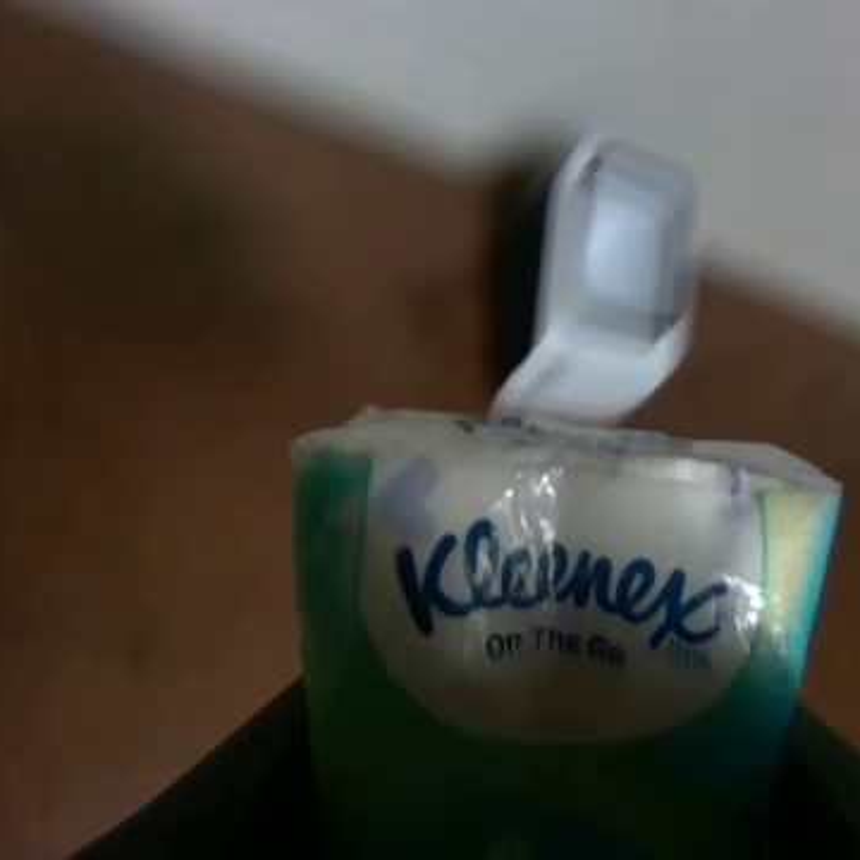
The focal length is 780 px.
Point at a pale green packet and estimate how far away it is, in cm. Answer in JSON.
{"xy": [560, 574], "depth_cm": 7.5}
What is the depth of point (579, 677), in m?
0.075
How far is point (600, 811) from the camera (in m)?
0.076
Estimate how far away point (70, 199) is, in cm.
31.8
